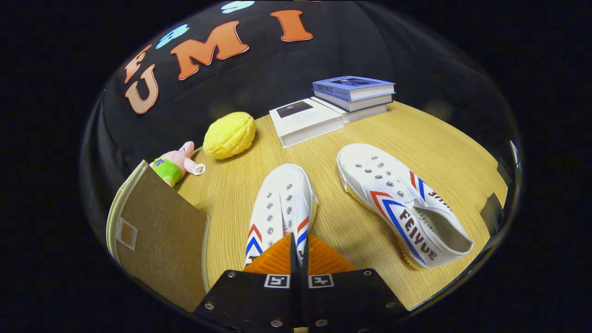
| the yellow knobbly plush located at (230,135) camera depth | 13 inches |
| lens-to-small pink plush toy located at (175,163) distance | 14 inches |
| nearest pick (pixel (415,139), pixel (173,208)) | pixel (173,208) |
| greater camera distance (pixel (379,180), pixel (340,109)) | pixel (340,109) |
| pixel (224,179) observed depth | 13 inches |
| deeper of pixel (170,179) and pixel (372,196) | pixel (170,179) |
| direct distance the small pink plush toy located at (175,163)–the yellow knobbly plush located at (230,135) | 9 inches |
